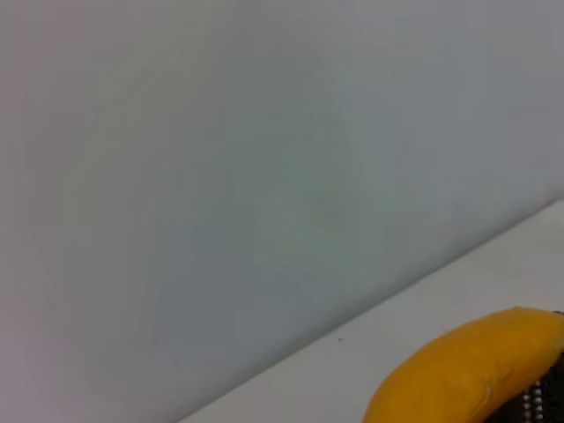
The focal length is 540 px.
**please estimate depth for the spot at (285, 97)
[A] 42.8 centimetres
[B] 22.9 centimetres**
A

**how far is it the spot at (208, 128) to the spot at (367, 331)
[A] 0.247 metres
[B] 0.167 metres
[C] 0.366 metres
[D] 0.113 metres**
A

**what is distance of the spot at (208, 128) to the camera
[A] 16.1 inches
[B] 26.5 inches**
A

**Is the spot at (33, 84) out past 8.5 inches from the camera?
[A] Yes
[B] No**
A

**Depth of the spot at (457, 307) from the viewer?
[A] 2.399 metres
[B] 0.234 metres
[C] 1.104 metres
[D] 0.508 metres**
D

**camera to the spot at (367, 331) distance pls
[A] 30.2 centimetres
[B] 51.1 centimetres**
B

